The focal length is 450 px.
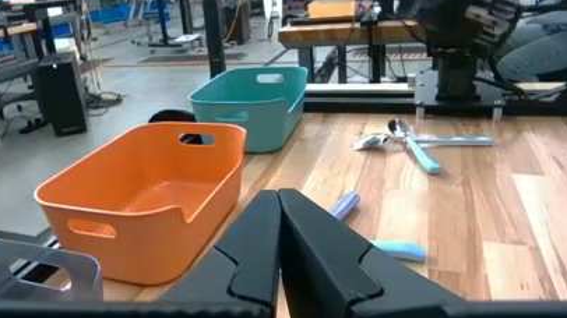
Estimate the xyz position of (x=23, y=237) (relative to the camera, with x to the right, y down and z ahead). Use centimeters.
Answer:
(-124.4, 37.9, 206.9)

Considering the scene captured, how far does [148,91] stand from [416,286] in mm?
4257

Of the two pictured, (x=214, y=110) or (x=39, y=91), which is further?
(x=39, y=91)

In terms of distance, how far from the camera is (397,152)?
603 millimetres

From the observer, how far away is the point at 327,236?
8.0 cm

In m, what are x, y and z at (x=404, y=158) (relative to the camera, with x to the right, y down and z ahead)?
(0.150, -0.002, 0.588)

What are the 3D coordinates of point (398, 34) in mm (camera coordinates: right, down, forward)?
(401, -440, 1607)

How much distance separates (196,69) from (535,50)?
11.359 feet

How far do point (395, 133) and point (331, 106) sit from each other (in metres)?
0.149

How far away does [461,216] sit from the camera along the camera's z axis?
17.91 inches

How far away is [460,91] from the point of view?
709 millimetres

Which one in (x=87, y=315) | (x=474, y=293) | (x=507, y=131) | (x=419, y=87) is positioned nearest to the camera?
(x=87, y=315)

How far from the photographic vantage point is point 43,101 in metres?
3.344

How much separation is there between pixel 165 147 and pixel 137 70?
472.7 cm

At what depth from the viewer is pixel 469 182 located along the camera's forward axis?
1.702 feet

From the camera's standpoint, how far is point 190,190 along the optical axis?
20.65 inches

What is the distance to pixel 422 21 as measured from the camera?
0.495 m

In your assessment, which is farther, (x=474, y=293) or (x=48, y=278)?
(x=48, y=278)

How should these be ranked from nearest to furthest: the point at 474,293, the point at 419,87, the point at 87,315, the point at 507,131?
the point at 87,315
the point at 474,293
the point at 507,131
the point at 419,87

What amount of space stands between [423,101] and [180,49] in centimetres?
531.9

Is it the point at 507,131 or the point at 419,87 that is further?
the point at 419,87

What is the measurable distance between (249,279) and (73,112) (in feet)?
12.356

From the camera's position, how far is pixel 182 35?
5702 mm
